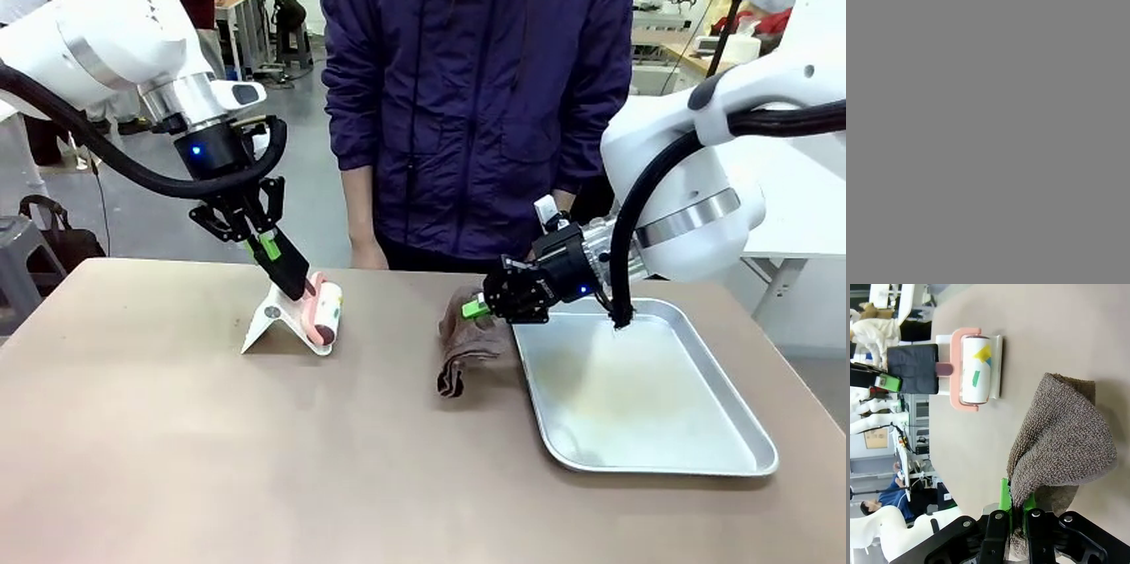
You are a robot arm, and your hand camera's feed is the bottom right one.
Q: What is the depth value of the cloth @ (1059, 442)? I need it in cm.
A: 11.9 cm
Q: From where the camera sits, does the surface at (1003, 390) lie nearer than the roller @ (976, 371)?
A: no
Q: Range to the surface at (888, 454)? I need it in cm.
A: 508.1 cm
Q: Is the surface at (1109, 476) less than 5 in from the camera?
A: no
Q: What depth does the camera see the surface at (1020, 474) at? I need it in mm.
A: 123 mm
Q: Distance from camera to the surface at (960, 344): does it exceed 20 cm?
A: yes
